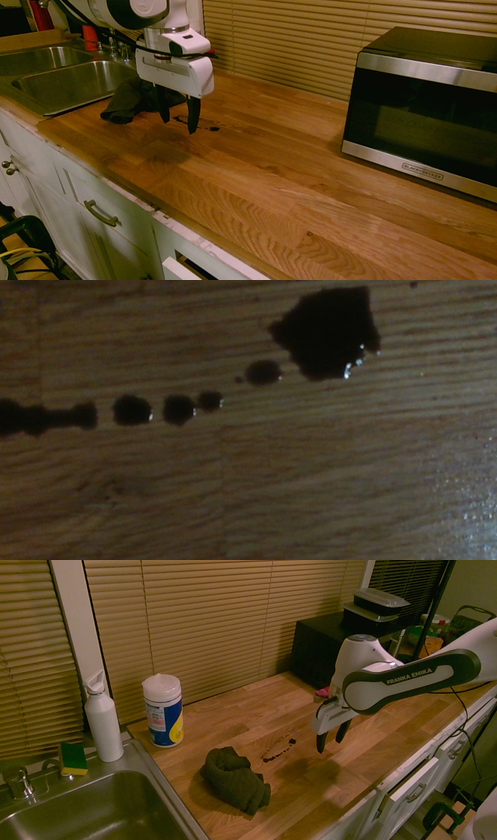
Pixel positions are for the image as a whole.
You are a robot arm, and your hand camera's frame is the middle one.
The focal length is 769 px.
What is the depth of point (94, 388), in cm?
21.5
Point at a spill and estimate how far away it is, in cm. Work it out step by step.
Pixel: (326, 330)
Edge pixels: (292, 358), (369, 304)
Span in pixels = √((369 − 292)² + (358 − 304)²) = 94 px
Real span ≈ 2.6 cm
Depth = focal length × real span ÷ span in pixels = 769 × 2.6 ÷ 94 = 21.3 cm
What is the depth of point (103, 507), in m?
0.214
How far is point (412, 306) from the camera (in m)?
0.216
